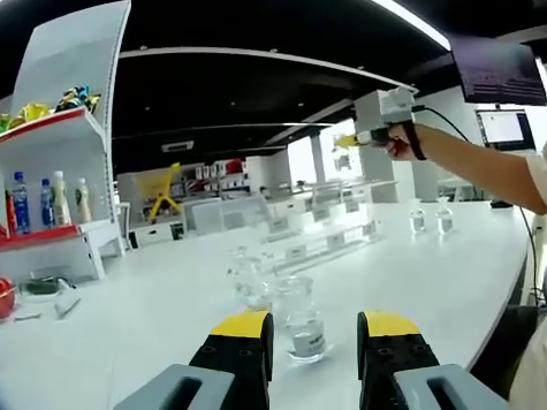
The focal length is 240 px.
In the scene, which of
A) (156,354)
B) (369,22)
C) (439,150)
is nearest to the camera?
(156,354)

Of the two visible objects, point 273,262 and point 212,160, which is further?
point 212,160

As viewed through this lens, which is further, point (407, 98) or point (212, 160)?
point (212, 160)

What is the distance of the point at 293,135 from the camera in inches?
221.41

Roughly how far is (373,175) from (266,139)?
8.695ft

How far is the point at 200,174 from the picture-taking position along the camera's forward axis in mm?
5770

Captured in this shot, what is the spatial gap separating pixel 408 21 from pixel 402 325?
3009mm

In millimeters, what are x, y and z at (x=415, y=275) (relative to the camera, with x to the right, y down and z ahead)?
(235, 124, 351)

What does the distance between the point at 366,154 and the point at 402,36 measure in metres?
2.596

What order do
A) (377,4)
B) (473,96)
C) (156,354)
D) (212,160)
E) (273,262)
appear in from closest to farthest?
1. (156,354)
2. (273,262)
3. (473,96)
4. (377,4)
5. (212,160)

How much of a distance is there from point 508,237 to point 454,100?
5202mm

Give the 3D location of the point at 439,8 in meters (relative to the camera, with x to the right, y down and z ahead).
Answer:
(1.934, -2.475, 1.740)

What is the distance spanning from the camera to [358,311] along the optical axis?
29.9cm

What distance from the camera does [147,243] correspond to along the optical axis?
2253mm

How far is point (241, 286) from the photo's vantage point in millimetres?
318

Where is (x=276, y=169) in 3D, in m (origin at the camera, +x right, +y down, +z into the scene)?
(0.075, -0.827, 5.743)

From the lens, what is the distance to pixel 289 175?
5.694m

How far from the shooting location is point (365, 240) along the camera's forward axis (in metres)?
0.599

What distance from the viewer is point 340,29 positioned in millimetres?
2509

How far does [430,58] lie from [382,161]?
2249 millimetres

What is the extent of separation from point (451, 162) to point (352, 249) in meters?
0.315

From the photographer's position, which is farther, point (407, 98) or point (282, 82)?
point (282, 82)

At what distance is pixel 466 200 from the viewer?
2.001m
